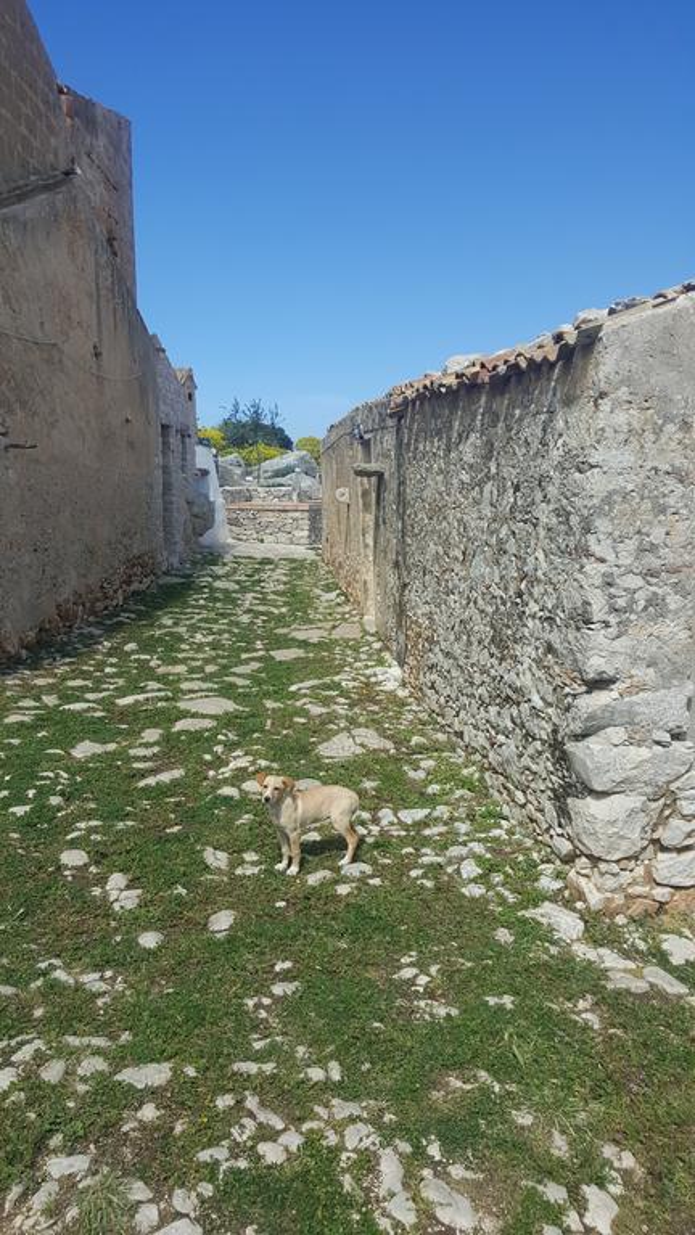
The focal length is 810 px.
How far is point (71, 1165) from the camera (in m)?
2.670
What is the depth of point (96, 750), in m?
6.332
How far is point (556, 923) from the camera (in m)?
4.137
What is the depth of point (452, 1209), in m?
2.596
